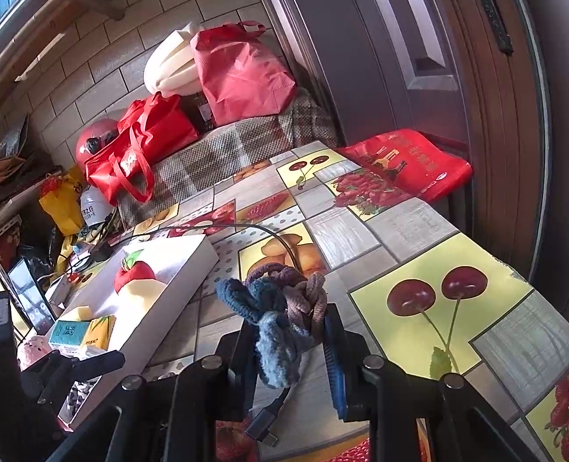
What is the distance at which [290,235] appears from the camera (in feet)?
1.131

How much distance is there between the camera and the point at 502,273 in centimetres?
16.0

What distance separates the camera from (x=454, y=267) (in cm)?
19.3

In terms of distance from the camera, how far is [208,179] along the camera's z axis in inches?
30.66

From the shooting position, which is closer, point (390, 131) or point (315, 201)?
point (315, 201)

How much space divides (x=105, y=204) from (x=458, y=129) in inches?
44.14

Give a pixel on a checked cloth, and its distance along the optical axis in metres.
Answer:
(242,146), 0.733 metres

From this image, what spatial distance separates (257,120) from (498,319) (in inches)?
27.55

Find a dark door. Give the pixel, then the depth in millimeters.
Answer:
(426, 53), 437 millimeters

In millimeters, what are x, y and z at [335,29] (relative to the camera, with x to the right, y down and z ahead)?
(135, -563, 594)

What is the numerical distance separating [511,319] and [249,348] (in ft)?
0.572

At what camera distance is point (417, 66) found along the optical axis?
495 millimetres

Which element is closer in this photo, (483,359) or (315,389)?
(483,359)

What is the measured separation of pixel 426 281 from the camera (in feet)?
0.649

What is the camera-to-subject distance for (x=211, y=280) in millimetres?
333

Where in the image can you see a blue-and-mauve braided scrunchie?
(279, 308)

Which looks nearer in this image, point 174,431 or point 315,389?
point 174,431

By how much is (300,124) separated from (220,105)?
23.1cm

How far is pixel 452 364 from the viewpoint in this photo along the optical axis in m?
0.132

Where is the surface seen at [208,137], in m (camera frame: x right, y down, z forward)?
(-0.227, -0.279, 0.751)
